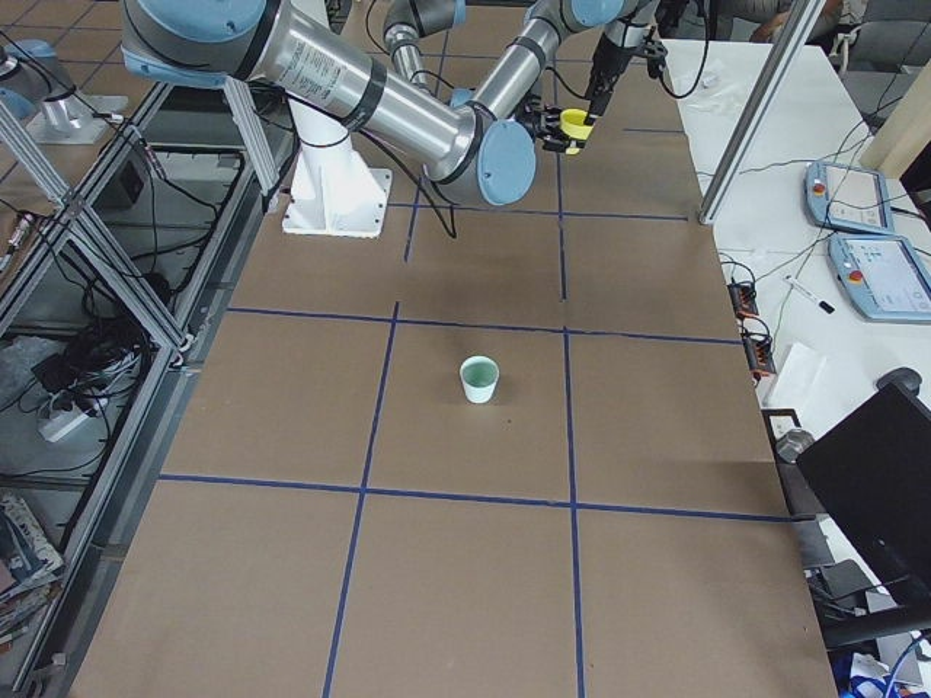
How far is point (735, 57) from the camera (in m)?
2.159
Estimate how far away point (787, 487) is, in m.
1.052
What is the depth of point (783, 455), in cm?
107.7
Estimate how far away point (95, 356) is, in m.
1.967
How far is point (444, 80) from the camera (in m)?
1.848
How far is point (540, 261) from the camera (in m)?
1.364
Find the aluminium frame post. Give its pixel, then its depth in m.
(799, 28), 1.019 m
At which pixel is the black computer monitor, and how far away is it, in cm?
(870, 476), 82.9 cm
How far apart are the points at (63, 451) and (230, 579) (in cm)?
134.0
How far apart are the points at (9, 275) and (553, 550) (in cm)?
148.7
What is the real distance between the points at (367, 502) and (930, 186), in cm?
210.0
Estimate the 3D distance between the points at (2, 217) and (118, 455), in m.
0.822
